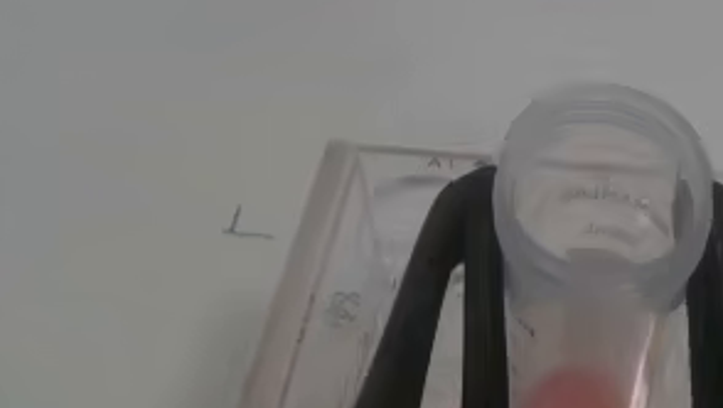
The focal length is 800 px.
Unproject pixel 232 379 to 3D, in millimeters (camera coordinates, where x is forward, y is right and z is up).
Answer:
(239, -36, -51)

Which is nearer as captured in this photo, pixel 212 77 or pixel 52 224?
pixel 52 224

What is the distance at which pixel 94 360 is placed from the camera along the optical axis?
25.1cm

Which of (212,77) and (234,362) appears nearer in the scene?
(234,362)

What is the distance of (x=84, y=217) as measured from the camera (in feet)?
0.943

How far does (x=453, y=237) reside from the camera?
0.372ft

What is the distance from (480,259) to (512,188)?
1.1 centimetres

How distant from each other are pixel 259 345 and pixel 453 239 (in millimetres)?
142

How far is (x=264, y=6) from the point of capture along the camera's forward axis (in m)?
0.347

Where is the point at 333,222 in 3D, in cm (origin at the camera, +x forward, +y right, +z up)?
(26.9, -0.8, -0.6)

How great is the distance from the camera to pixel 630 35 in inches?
12.08

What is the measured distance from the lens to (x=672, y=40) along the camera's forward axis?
0.302 metres

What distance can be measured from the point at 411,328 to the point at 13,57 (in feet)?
0.962

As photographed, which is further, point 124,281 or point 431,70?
point 431,70

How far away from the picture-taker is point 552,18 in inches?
12.54

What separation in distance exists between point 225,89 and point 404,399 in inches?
9.59

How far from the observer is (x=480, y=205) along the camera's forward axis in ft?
0.383

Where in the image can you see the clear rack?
(301, 355)
